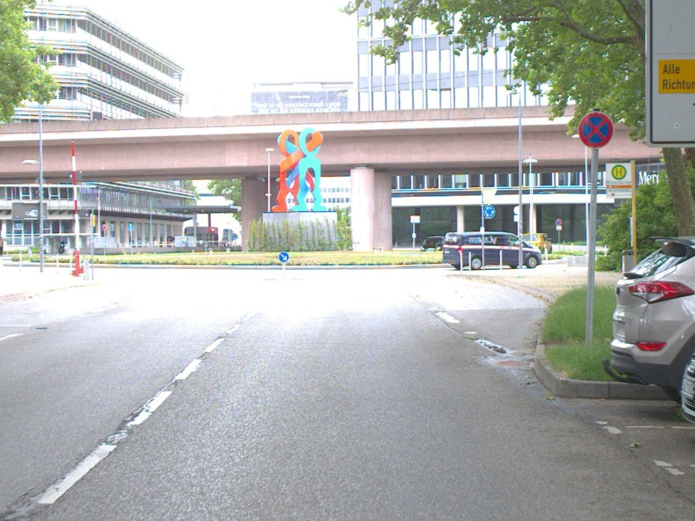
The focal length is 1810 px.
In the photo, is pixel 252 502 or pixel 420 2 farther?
pixel 420 2

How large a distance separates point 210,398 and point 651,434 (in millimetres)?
4852

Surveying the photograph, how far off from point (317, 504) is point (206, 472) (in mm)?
1692

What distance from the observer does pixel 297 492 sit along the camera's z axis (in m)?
11.0

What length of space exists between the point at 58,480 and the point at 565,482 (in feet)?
10.7

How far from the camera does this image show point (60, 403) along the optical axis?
56.3ft

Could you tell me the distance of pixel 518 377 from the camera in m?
20.1

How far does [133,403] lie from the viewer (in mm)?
17094

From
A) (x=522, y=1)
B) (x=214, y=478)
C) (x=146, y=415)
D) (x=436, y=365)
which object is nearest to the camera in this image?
(x=214, y=478)

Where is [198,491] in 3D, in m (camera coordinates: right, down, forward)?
(-0.92, 1.42, 11.18)

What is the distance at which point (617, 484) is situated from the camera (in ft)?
37.5

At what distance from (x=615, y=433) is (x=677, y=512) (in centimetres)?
416

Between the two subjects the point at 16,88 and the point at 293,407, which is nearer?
the point at 293,407

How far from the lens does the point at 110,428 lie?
48.8 feet

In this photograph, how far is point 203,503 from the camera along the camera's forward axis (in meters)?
10.7

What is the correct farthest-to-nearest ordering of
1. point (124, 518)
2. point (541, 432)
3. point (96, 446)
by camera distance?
1. point (541, 432)
2. point (96, 446)
3. point (124, 518)

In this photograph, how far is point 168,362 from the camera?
22513 millimetres

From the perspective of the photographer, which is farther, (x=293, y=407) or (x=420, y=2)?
(x=420, y=2)

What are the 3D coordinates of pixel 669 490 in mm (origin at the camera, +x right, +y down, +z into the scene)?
(1998, 1421, 11204)

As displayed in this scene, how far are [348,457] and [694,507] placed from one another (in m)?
3.07

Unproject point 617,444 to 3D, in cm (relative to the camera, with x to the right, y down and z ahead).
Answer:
(205, 139, 1367)

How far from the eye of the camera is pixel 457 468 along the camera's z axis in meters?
12.3

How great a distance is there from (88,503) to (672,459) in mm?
4436
